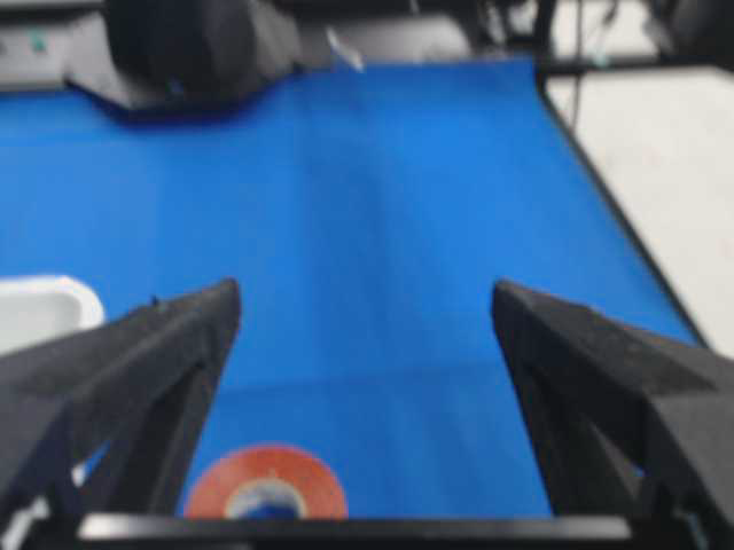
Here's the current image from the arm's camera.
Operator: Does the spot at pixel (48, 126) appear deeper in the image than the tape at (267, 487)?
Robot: Yes
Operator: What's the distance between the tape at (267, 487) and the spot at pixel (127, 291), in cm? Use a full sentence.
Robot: The distance of the tape at (267, 487) from the spot at pixel (127, 291) is about 18.7 centimeters.
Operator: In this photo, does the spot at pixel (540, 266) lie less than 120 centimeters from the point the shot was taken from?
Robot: Yes
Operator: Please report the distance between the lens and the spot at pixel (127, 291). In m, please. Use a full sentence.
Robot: From the lens, the spot at pixel (127, 291) is about 0.476 meters away.
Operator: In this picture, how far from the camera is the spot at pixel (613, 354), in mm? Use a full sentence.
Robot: From the viewpoint of this photo, the spot at pixel (613, 354) is 109 millimeters away.
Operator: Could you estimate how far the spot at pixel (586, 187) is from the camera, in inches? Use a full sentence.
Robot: The spot at pixel (586, 187) is at a depth of 22.8 inches.
